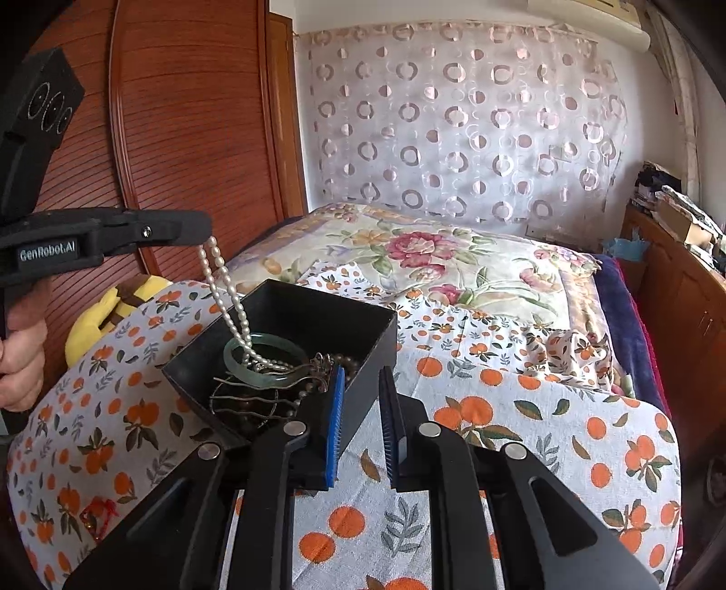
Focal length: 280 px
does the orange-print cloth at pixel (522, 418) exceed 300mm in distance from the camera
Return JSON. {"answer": false}
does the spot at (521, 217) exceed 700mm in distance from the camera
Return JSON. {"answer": true}
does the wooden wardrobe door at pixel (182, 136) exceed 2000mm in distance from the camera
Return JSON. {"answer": false}
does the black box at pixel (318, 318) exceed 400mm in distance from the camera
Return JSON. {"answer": false}
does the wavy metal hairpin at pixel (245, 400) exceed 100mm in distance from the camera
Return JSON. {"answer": true}
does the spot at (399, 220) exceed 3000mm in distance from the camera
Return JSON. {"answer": false}
